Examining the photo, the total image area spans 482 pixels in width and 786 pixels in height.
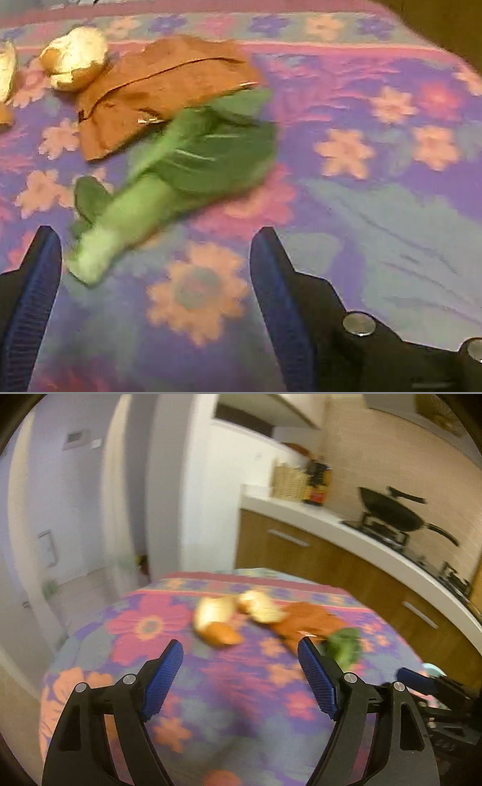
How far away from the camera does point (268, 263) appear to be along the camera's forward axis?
0.111 metres

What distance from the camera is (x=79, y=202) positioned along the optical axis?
19.9cm

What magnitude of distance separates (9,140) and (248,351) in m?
0.194

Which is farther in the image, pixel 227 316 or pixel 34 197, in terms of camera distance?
pixel 34 197

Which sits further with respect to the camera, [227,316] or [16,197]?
[16,197]

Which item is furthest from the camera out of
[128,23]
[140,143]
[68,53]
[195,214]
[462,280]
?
[128,23]

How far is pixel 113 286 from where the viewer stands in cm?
18.4

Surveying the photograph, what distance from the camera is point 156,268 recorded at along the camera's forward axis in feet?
0.615

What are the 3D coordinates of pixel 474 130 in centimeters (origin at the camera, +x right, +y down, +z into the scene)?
(12.9, -3.0, 21.3)

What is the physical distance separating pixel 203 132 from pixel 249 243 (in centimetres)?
5.2

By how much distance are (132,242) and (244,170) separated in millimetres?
59

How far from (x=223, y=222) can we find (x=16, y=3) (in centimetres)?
90.6

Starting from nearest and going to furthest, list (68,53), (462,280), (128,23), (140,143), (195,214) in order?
(462,280), (195,214), (140,143), (68,53), (128,23)

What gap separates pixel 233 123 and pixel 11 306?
0.134 m

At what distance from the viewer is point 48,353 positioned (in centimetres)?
16.5

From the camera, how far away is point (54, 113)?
0.259 m

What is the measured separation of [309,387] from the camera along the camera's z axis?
77 mm

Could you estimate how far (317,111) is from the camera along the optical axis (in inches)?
9.26

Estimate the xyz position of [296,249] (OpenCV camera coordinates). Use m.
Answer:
(0.024, 0.023, 0.188)

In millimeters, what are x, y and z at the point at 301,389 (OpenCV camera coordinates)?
(13, 38, 81)

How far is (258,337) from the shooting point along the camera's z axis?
6.51 inches

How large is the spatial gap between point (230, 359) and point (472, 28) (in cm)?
38.9

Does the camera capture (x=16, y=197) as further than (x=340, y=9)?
No
